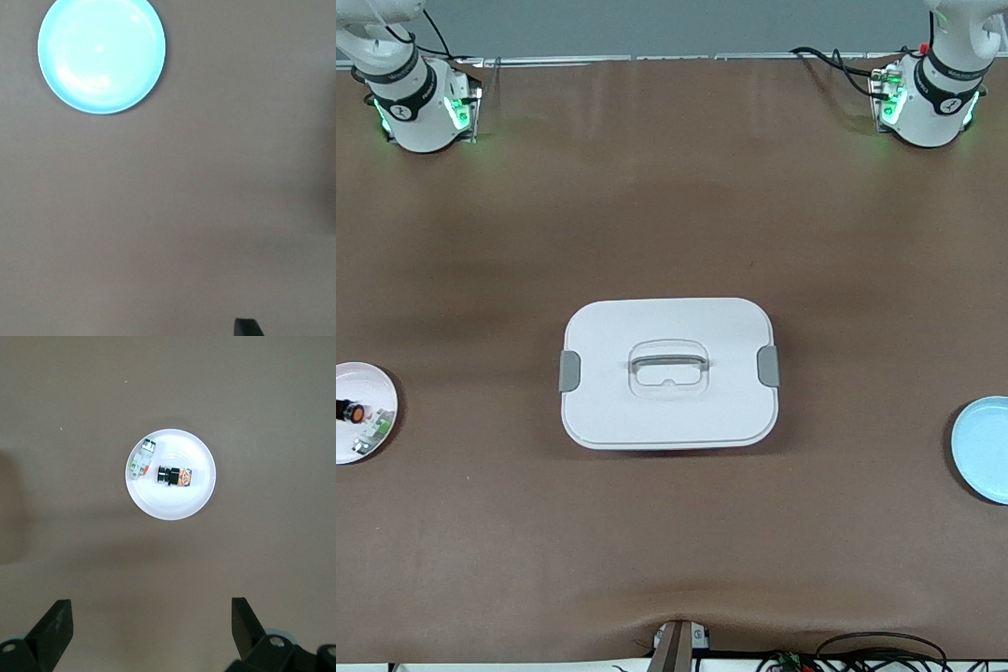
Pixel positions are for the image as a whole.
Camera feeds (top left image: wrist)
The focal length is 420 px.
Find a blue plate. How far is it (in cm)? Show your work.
Location: (101, 49)
Opposite edges: (37, 47), (165, 47)
Apparent span = 165 − 37 = 128 px
True span ≈ 18.9 cm
Depth = focal length × true span / apparent span = 420 × 18.9 / 128 = 62.0 cm
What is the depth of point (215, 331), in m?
0.678
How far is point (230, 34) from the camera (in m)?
0.610
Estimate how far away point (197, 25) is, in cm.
61.1
